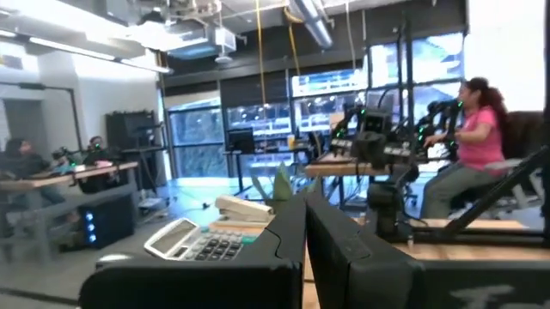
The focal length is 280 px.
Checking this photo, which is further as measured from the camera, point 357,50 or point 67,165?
point 357,50

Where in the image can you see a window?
(516, 43)

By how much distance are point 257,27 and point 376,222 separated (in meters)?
4.839

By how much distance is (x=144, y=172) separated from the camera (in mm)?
4226

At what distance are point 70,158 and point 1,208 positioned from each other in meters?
0.797

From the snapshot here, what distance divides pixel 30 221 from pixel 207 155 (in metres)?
2.711

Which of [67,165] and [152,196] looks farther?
[152,196]

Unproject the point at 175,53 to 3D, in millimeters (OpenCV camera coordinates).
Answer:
(-1836, -1870, 4988)

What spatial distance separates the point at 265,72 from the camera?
16.090 ft

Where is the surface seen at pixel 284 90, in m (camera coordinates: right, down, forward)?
(0.124, -1.156, 4.815)

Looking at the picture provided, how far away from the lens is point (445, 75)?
4.000m

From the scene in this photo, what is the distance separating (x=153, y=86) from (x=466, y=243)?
5.400m

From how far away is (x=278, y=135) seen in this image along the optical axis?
15.844ft

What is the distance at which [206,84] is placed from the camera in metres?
5.196

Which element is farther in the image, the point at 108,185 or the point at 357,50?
the point at 357,50

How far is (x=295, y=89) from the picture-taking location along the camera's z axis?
187.81 inches

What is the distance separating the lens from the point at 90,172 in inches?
125.98

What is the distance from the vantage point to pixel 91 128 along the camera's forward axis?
3.966 meters
